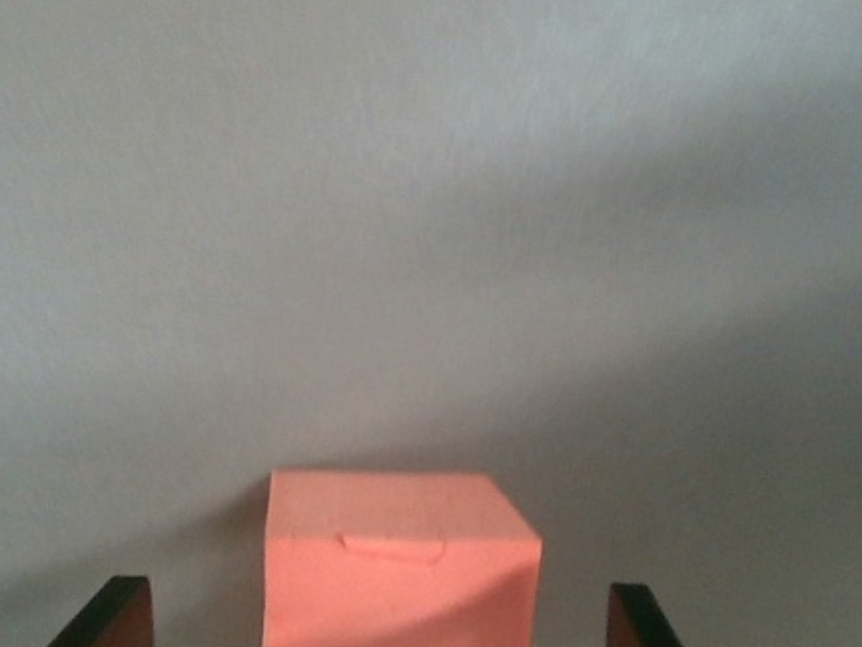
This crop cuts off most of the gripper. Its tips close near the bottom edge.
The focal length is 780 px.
How much distance separates the camera from the orange block at (x=398, y=636)? [cm] Answer in a sentence.
=> I'd say 16.2 centimetres.
what sideways move puts the gripper in line with the orange block at (x=398, y=636)? [cm] Answer in a sentence.
=> It's 0.4 centimetres to the right.
